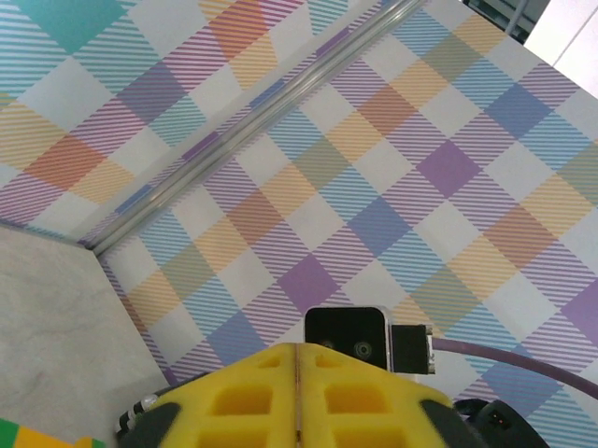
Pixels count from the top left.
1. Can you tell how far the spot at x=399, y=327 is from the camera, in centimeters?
18.0
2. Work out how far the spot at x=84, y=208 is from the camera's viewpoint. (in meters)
0.680
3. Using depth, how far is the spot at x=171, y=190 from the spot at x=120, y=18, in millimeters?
366
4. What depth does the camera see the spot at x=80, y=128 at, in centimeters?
54.6
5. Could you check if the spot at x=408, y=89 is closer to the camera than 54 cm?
No
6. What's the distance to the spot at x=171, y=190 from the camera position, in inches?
30.4
